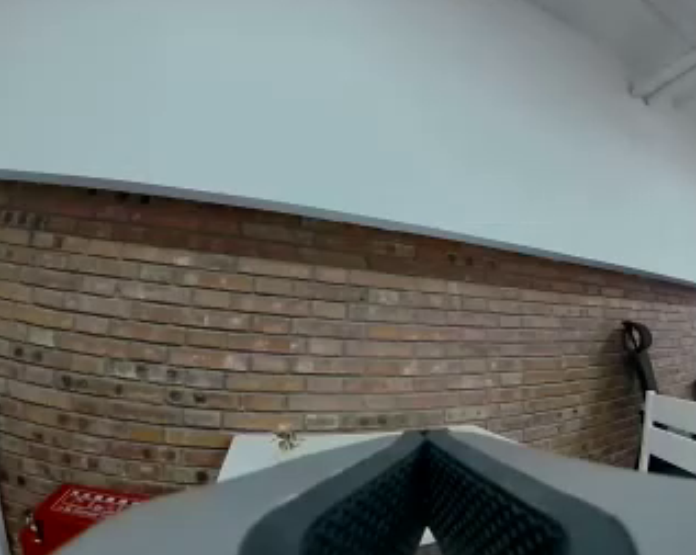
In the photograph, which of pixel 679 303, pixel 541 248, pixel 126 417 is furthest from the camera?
pixel 679 303

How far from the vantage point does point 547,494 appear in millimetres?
59

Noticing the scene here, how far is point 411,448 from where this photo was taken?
97 millimetres

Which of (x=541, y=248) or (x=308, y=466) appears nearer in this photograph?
(x=308, y=466)

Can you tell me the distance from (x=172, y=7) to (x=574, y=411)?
2.317m

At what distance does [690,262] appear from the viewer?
1428mm

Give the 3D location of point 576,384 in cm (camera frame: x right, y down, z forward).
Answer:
(99.8, 50.4, 122.4)

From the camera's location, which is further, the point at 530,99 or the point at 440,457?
the point at 530,99

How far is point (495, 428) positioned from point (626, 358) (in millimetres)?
919

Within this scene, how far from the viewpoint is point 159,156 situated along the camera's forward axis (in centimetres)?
90.1

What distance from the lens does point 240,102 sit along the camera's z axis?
0.978 m

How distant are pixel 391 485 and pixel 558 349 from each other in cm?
147.5

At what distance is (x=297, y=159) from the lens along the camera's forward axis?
0.988 metres

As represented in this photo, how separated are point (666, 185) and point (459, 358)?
1900 millimetres

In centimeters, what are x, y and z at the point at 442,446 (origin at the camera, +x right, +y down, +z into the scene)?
(2.8, 5.4, 9.5)

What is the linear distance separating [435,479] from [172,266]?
107.2cm

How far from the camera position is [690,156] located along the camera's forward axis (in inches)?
66.60

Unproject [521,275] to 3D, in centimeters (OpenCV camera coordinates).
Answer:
(72.0, -0.4, 125.5)

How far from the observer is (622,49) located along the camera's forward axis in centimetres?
157.7

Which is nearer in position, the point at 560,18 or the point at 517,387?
the point at 517,387

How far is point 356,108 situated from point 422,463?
3.786ft

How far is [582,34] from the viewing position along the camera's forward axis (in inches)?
61.60

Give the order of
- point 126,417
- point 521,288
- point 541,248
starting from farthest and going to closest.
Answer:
point 521,288 > point 541,248 > point 126,417
